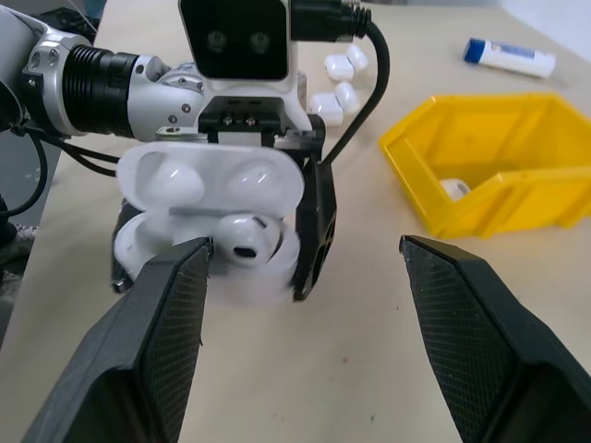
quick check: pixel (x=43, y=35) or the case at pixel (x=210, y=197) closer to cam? I'd say the case at pixel (x=210, y=197).
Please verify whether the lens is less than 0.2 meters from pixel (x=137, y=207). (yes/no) Yes.
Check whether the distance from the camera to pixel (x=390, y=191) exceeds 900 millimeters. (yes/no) No.
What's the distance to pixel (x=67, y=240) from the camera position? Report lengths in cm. Close to 29 centimeters.
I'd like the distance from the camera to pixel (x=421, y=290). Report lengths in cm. Looks like 9 centimeters.
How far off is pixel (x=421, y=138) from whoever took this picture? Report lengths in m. About 0.37 meters.
